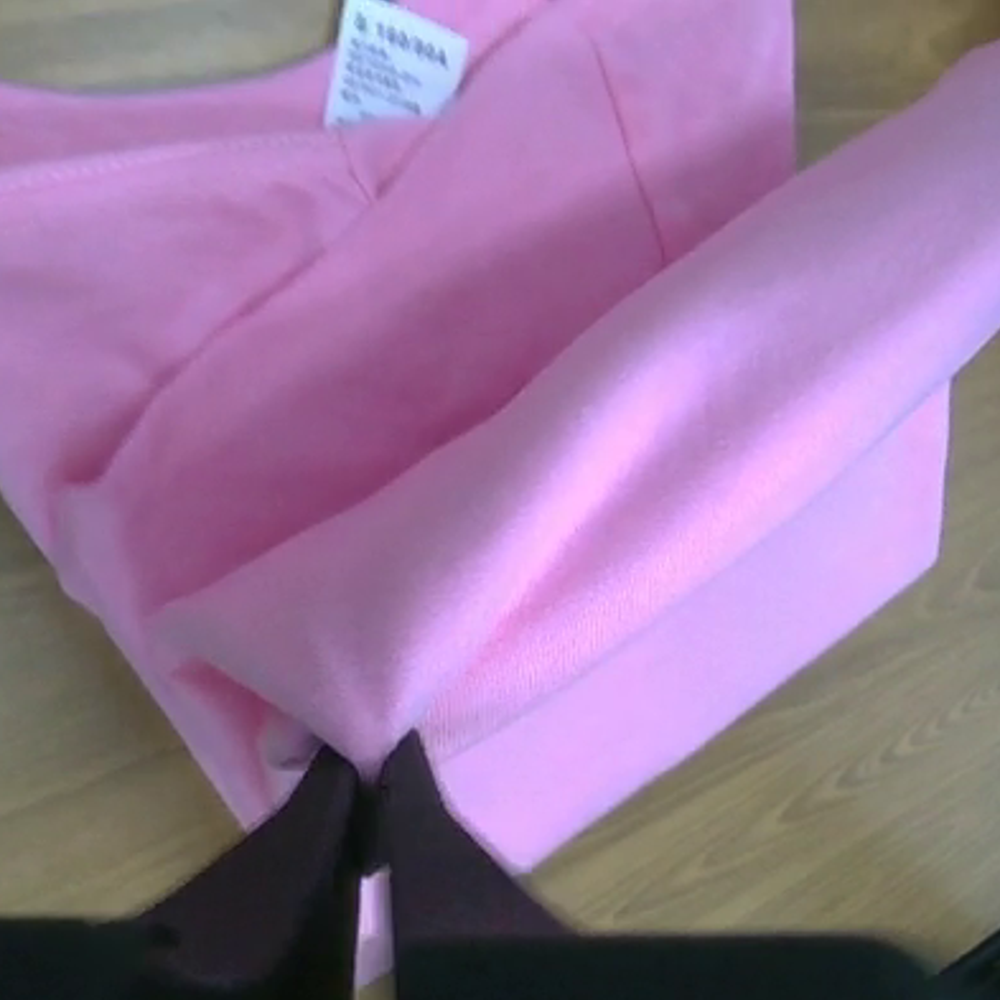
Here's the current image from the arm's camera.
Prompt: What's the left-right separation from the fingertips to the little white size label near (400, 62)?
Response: Right by 0.003 m

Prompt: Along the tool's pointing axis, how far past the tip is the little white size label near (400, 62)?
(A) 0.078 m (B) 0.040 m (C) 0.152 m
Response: (C)

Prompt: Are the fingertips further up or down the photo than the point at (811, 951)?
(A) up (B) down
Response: (A)

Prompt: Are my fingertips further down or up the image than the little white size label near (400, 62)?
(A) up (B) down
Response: (B)

